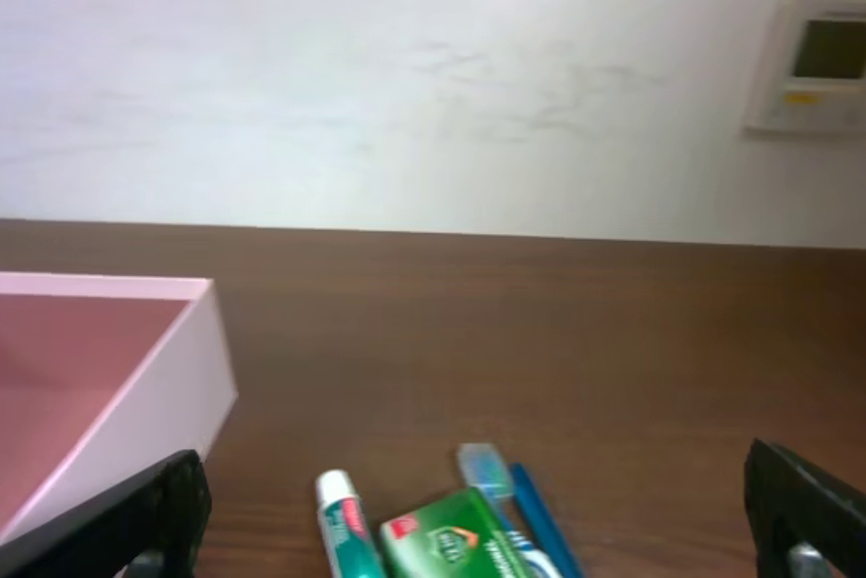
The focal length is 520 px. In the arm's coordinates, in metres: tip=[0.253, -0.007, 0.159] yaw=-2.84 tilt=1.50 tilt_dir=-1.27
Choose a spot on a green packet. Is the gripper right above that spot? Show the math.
Green packet: at (459, 540)
Going straight down, the gripper lands: below the picture
Gap right in the picture ≈ 0.006 m
Gap up in the picture ≈ 0.088 m
Picture right, in the arm's axes = (cos(yaw), sin(yaw)) = (cos(-2.84), sin(-2.84)) = (-0.955, -0.297)
Picture up, in the arm's axes = (-sin(yaw), cos(yaw)) = (0.297, -0.955)
Move = gap right × picture right + gap up × picture up = 0.006 × (-0.955, -0.297) + 0.088 × (0.297, -0.955) = (0.020, -0.086) m
Target = tip + move = (0.253, -0.007) + (0.020, -0.086) = (0.273, -0.093) m
Distance to move = √(0.020² + (-0.086)²) = 0.088 m
Lined up (within 0.02 m)? 0.088 ≥ 0.02, so no
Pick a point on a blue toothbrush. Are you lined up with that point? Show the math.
Blue toothbrush: at (486, 472)
Going straight down, the gripper lands: below the picture
Gap right in the picture ≈ 0.023 m
Gap up in the picture ≈ 0.144 m
Picture right, in the arm's axes = (cos(yaw), sin(yaw)) = (cos(-2.84), sin(-2.84)) = (-0.955, -0.297)
Picture up, in the arm's axes = (-sin(yaw), cos(yaw)) = (0.297, -0.955)
Move = gap right × picture right + gap up × picture up = 0.023 × (-0.955, -0.297) + 0.144 × (0.297, -0.955) = (0.021, -0.144) m
Target = tip + move = (0.253, -0.007) + (0.021, -0.144) = (0.274, -0.151) m
Distance to move = √(0.021² + (-0.144)²) = 0.146 m
Lined up (within 0.02 m)? 0.146 ≥ 0.02, so no
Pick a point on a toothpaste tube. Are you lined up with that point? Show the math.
Toothpaste tube: at (352, 527)
Going straight down, the gripper lands: below the picture
Gap right in the picture ≈ -0.046 m
Gap up in the picture ≈ 0.099 m
Picture right, in the arm's axes = (cos(yaw), sin(yaw)) = (cos(-2.84), sin(-2.84)) = (-0.955, -0.297)
Picture up, in the arm's axes = (-sin(yaw), cos(yaw)) = (0.297, -0.955)
Move = gap right × picture right + gap up × picture up = -0.046 × (-0.955, -0.297) + 0.099 × (0.297, -0.955) = (0.073, -0.081) m
Target = tip + move = (0.253, -0.007) + (0.073, -0.081) = (0.326, -0.088) m
Distance to move = √(0.073² + (-0.081)²) = 0.109 m
Lined up (within 0.02 m)? 0.109 ≥ 0.02, so no
